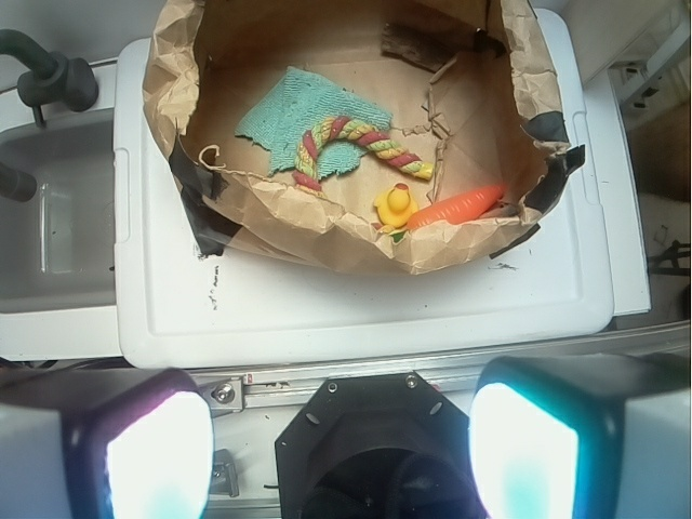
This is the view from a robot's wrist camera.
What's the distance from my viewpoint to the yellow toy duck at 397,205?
0.276 m
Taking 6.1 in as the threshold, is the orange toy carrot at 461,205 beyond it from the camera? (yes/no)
Yes
